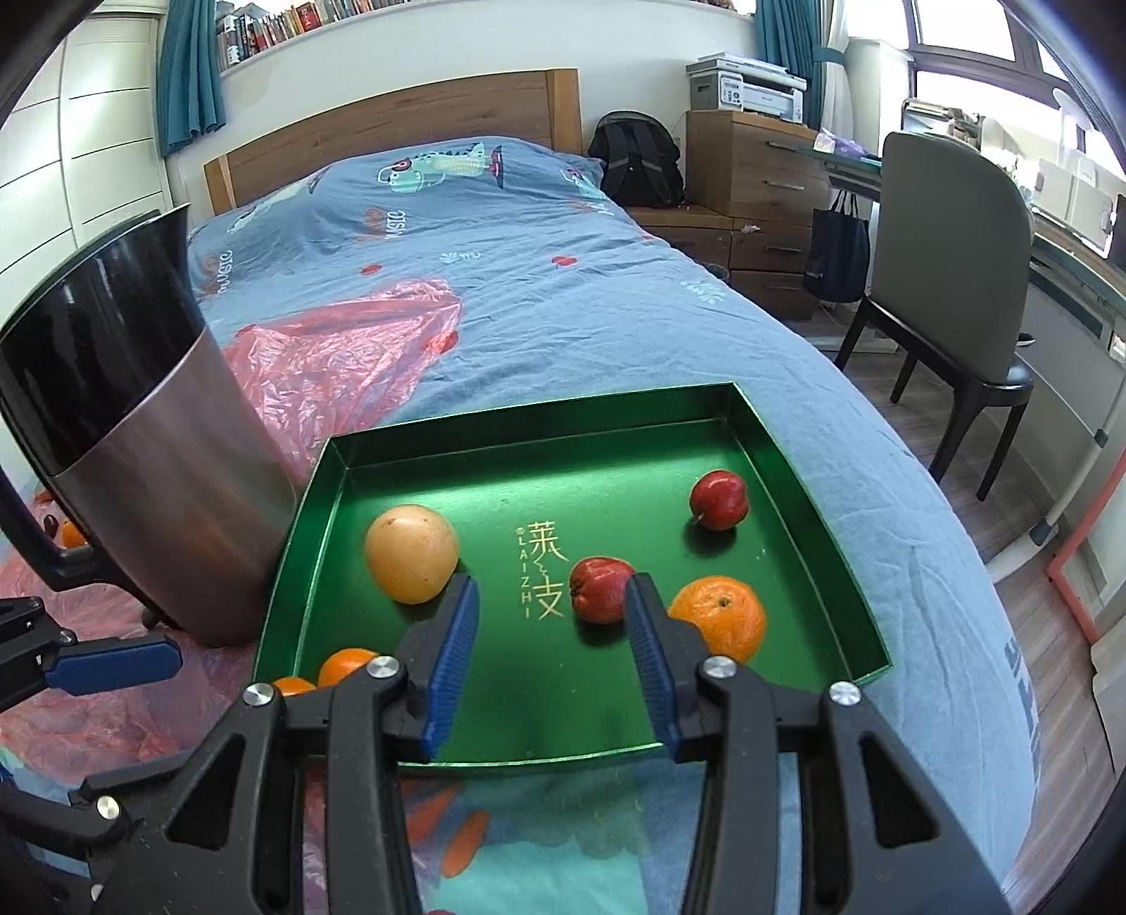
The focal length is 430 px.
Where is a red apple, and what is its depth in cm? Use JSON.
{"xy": [717, 500], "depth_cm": 22.1}
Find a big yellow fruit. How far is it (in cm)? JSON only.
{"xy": [412, 551], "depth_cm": 20.1}
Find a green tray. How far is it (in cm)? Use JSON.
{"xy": [541, 487], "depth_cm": 27.2}
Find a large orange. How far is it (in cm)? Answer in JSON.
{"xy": [729, 614], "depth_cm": 16.2}
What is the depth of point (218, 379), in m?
0.173
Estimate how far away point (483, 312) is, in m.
0.479
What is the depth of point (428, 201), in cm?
96.6
